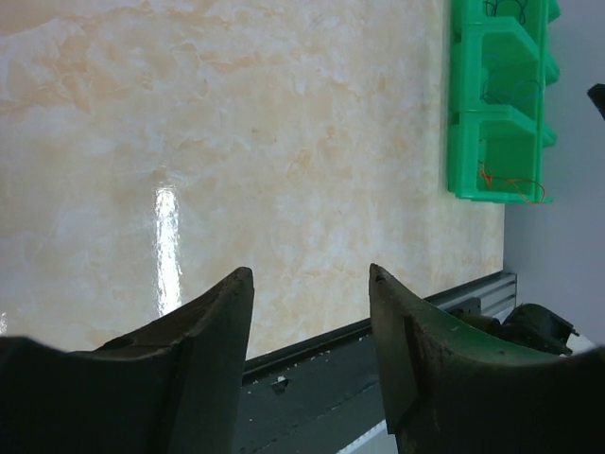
(1) Point <60, 40> vs point <388, 72>, which is nearer the lens? Reply in plain English.
Solution: When point <60, 40> and point <388, 72> are compared by distance to the camera, the closer is point <60, 40>.
(2) Check the photo: how much farther is point <413, 123> than point <129, 59>? (in mm) Reply in plain English.
Solution: Point <413, 123> is farther from the camera than point <129, 59> by 246 mm.
(3) Find the distance between point <299, 140> and the camera. (in mm) Reply in plain English.
Solution: Looking through the camera, point <299, 140> is about 348 mm away.
(4) Which has the larger depth value, point <314, 136> or point <222, 258>? Reply in plain English.
Solution: Between point <314, 136> and point <222, 258>, the greater distance from the camera belongs to point <314, 136>.
(5) If you measured straight from point <129, 59> to point <413, 123> with a ruler, what would you get? (in mm) Reply in plain English.
Solution: Point <129, 59> and point <413, 123> are 357 mm apart.
